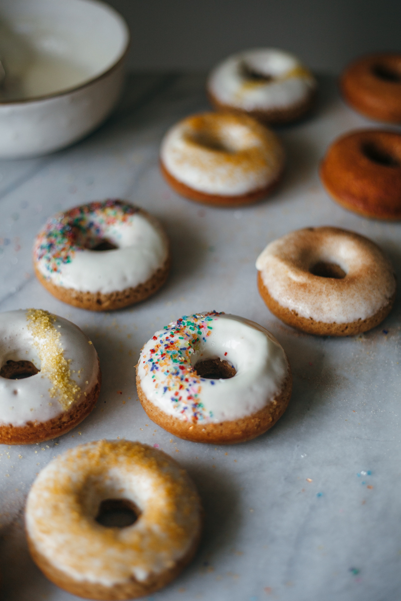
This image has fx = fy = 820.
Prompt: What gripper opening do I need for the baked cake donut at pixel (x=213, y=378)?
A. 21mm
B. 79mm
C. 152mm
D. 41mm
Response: B

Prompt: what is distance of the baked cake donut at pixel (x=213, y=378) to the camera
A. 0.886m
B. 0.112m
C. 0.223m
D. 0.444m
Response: D

